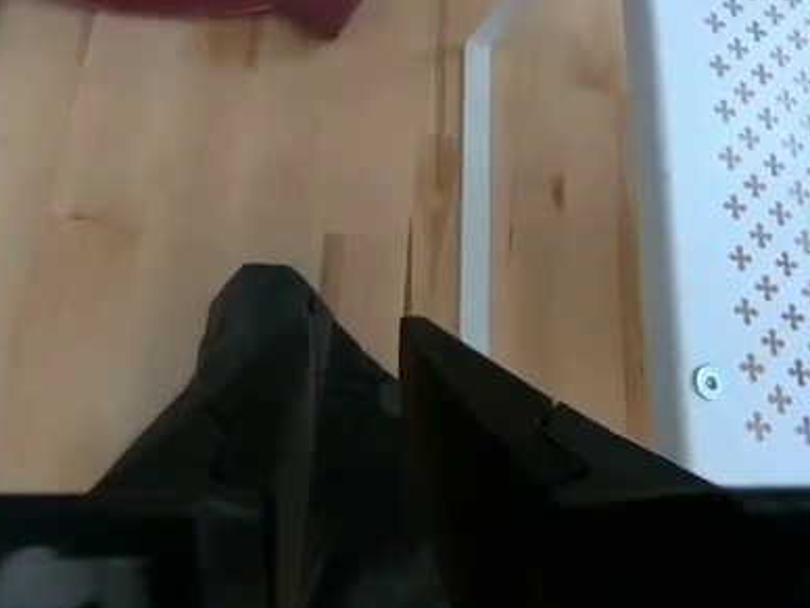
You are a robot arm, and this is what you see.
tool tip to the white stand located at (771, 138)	17.6 centimetres
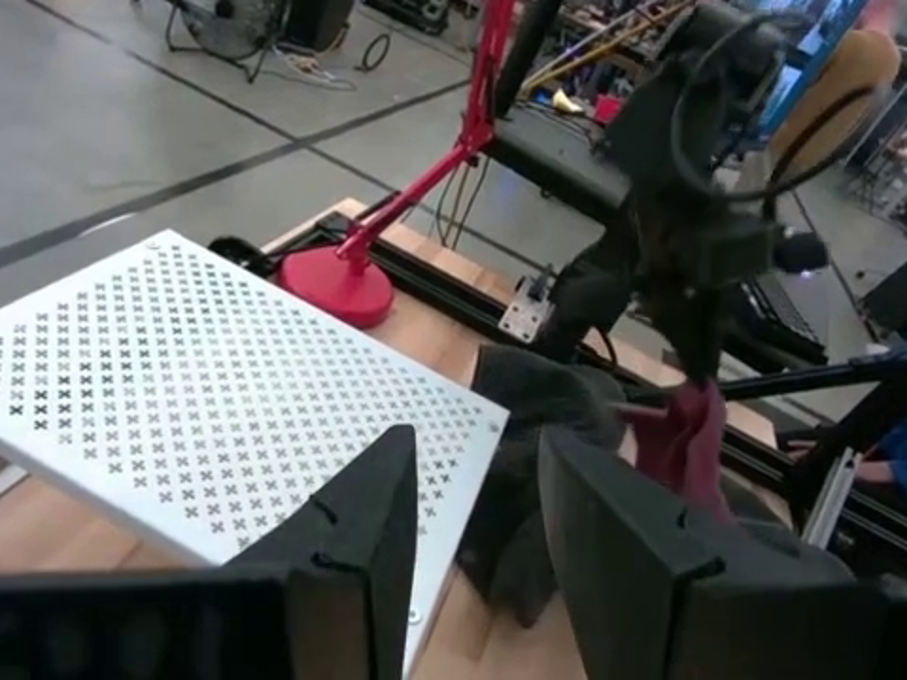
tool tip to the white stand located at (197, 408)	25.5 centimetres
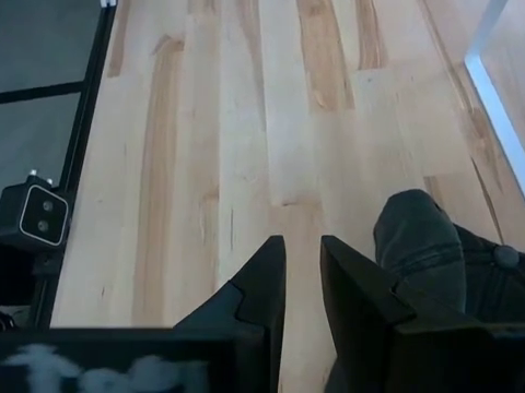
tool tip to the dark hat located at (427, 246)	14.3 centimetres
